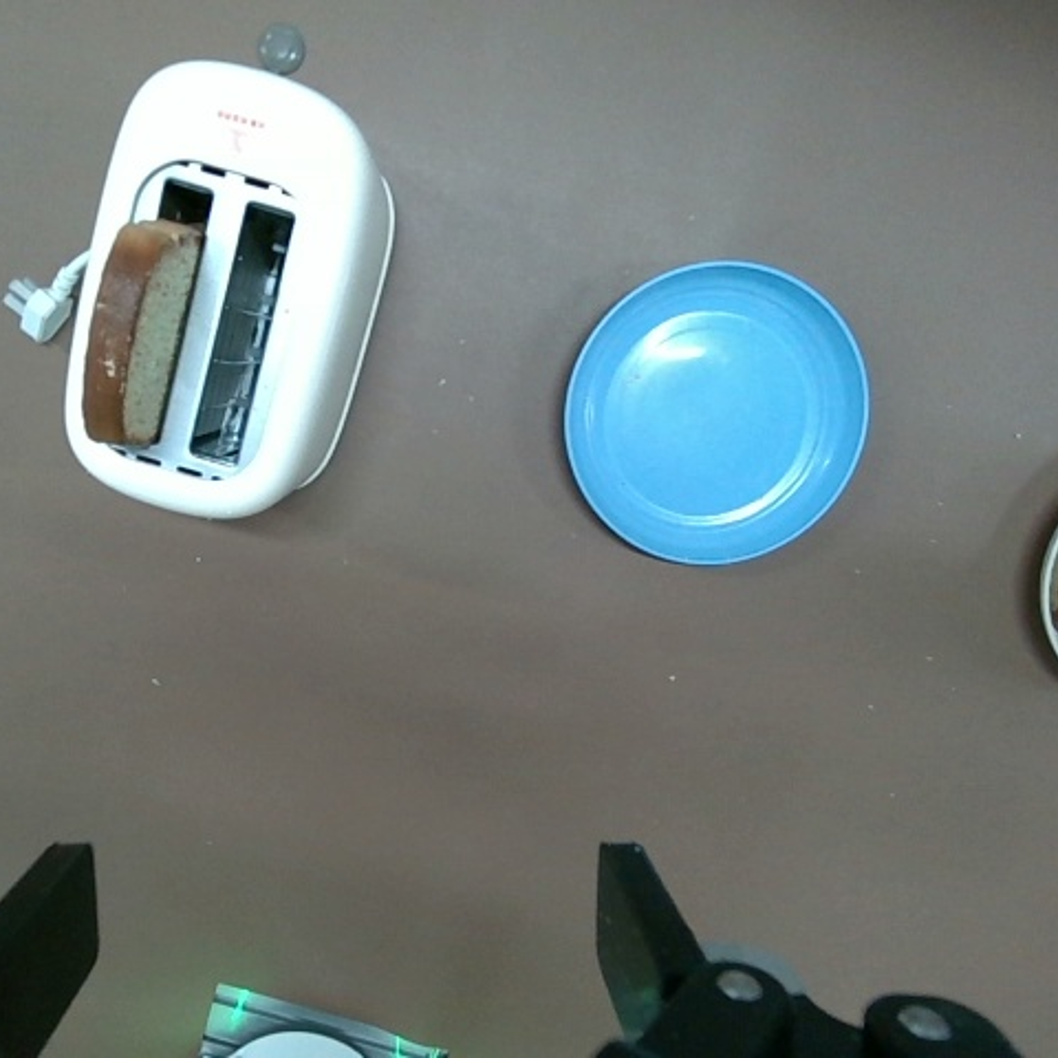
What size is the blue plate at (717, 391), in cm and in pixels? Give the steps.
Actual size: about 19.8 cm
Edges: (565, 413), (867, 413)
Apparent size = 867 - 565 = 302 px
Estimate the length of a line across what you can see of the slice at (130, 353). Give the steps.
Actual size: about 10.0 cm
Edges: (111, 442), (161, 220)
Apparent size = sqrt((161 - 111)^2 + (442 - 220)^2) = 228 px
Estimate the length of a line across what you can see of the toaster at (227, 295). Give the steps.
Actual size: about 21.5 cm
Edges: (174, 510), (282, 78)
Apparent size = sqrt((282 - 174)^2 + (510 - 78)^2) = 445 px
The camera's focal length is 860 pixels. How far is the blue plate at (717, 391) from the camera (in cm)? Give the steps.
Distance from the camera = focal length * actual size / apparent size = 860 * 19.8 / 302 = 56.4 cm
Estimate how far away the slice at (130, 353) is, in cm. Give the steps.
Distance from the camera = focal length * actual size / apparent size = 860 * 10.0 / 228 = 37.7 cm
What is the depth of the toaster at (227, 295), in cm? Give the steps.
Distance from the camera = focal length * actual size / apparent size = 860 * 21.5 / 445 = 41.6 cm
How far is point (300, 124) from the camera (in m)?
0.40
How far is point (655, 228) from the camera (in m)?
0.56
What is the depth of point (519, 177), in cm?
55.4
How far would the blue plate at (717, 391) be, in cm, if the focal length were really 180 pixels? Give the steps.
Distance from the camera = focal length * actual size / apparent size = 180 * 19.8 / 302 = 11.8 cm
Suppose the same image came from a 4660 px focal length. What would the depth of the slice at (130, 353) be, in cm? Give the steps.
Distance from the camera = focal length * actual size / apparent size = 4660 * 10.0 / 228 = 204.4 cm
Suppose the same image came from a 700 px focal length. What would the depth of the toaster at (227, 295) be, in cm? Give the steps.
Distance from the camera = focal length * actual size / apparent size = 700 * 21.5 / 445 = 33.8 cm
